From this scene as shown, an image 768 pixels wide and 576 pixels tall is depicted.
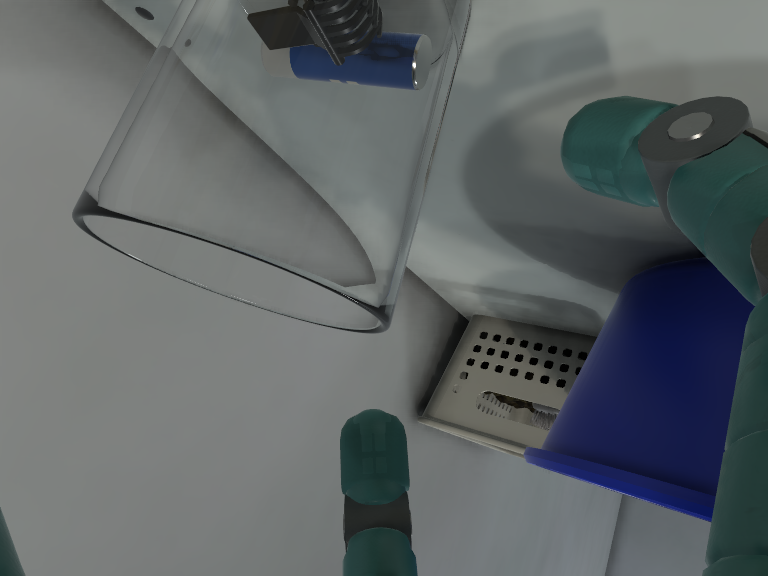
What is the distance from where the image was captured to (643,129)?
0.338ft

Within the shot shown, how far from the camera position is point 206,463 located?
1.070 feet

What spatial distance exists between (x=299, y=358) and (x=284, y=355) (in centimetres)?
1.5

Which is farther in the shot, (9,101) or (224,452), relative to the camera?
(224,452)

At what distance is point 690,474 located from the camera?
8.78 inches

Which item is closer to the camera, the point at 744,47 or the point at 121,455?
the point at 744,47

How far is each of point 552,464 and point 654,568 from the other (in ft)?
6.168

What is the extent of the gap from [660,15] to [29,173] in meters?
0.212

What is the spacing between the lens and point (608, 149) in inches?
4.21

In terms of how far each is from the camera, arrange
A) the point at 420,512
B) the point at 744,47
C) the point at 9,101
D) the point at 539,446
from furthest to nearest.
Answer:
the point at 420,512, the point at 539,446, the point at 9,101, the point at 744,47

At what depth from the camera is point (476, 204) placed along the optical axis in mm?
303

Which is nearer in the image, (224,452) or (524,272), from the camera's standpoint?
(224,452)

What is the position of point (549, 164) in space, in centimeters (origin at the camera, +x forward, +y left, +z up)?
(24.2, -6.5, 4.9)

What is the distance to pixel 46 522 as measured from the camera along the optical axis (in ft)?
0.827

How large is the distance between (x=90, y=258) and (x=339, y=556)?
0.315m

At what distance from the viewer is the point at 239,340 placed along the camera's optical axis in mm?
332

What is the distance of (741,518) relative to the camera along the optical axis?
0.055 metres

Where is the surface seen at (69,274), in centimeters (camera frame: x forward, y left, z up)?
(24.3, 12.5, 0.5)

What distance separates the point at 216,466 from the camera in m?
0.333

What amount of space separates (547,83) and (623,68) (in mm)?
24

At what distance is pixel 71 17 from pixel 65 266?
0.093m

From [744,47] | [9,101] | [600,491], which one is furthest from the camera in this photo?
[600,491]

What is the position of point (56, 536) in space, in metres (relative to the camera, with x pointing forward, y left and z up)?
(0.257, 0.137, -0.104)
